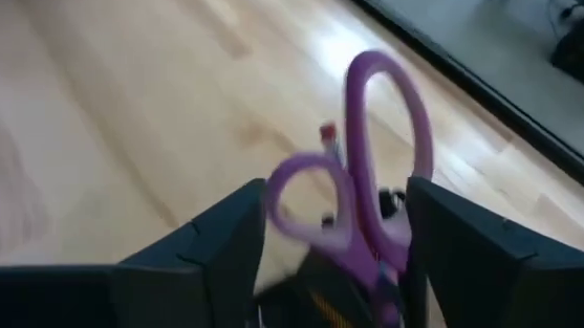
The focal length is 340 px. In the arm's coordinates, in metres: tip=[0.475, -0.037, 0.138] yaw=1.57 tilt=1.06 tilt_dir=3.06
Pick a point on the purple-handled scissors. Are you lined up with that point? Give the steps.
Purple-handled scissors: at (363, 235)
Where the gripper would land if lowered straight down: (326, 241)
Gap right in the picture: about 0.016 m
Gap up in the picture: about 0.005 m
Picture right, in the arm's axes = (cos(yaw), sin(yaw)) = (cos(1.57), sin(1.57)) = (0.001, 1.000)
Picture up, in the arm's axes = (-sin(yaw), cos(yaw)) = (-1.000, 0.001)
Move = gap right * picture right + gap up * picture up = 0.016 * (0.001, 1.000) + 0.005 * (-1.000, 0.001) = (-0.005, 0.016) m
New position = tip + move = (0.475, -0.037) + (-0.005, 0.016) = (0.470, -0.021) m
Distance to move = sqrt((-0.005)^2 + 0.016^2) = 0.017 m
Lined up (within 0.02 m)? 0.017 < 0.02, so yes
